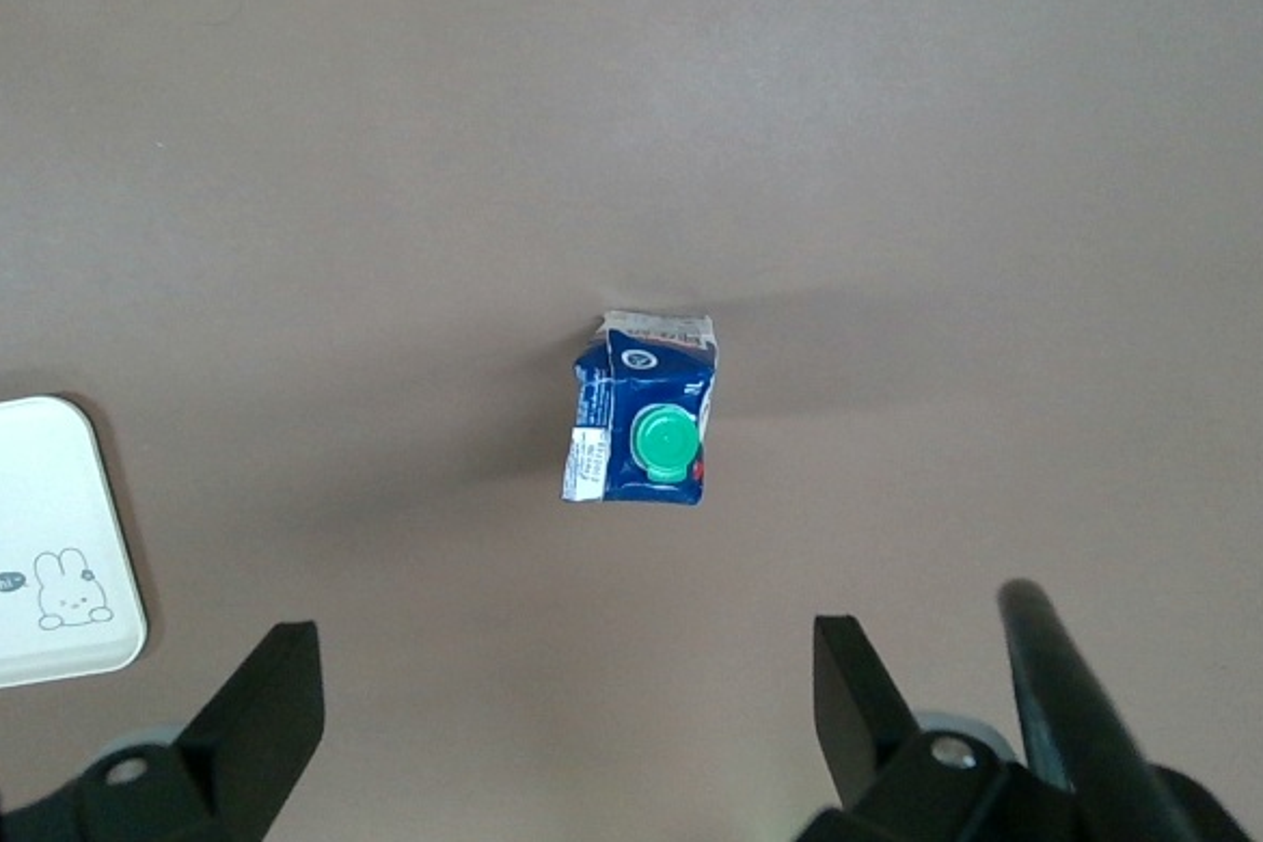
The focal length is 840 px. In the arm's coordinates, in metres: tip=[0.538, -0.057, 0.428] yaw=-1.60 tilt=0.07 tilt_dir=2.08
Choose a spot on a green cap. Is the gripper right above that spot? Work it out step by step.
Green cap: pixel (663, 430)
Spot straight below the gripper: (625, 376)
Gap right in the picture ≈ 0.019 m
Gap up in the picture ≈ -0.024 m
Picture right, in the arm's axes = (cos(yaw), sin(yaw)) = (cos(-1.60), sin(-1.60)) = (-0.029, -1.000)
Picture up, in the arm's axes = (-sin(yaw), cos(yaw)) = (1.000, -0.029)
Move = gap right * picture right + gap up * picture up = 0.019 * (-0.029, -1.000) + (-0.024) * (1.000, -0.029) = (-0.025, -0.018) m
Target = tip + move = (0.538, -0.057) + (-0.025, -0.018) = (0.513, -0.075) m
Distance to move = sqrt((-0.025)^2 + (-0.018)^2) = 0.031 m
Lined up (within 0.02 m)? 0.031 >= 0.02, so no
